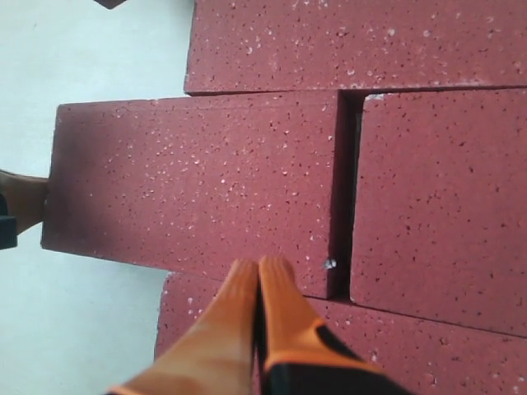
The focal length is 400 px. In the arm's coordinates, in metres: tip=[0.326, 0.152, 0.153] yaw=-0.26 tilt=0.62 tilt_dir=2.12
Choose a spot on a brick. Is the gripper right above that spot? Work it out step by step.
Brick: pixel (440, 230)
Going straight down, the gripper lands at: (355, 251)
Error right in the picture ≈ 0.042 m
Error up in the picture ≈ 0.013 m
Picture right, in the arm's axes = (cos(yaw), sin(yaw)) = (cos(-0.26), sin(-0.26)) = (0.966, -0.257)
Picture up, in the arm's axes = (-sin(yaw), cos(yaw)) = (0.257, 0.966)
Move = error right × picture right + error up × picture up = 0.042 × (0.966, -0.257) + 0.013 × (0.257, 0.966) = (0.044, 0.002) m
Goal = tip + move = (0.326, 0.152) + (0.044, 0.002) = (0.370, 0.154) m
Distance to move = √(0.044² + 0.002²) = 0.044 m
Lined up (within 0.02 m)? 0.044 ≥ 0.02, so no
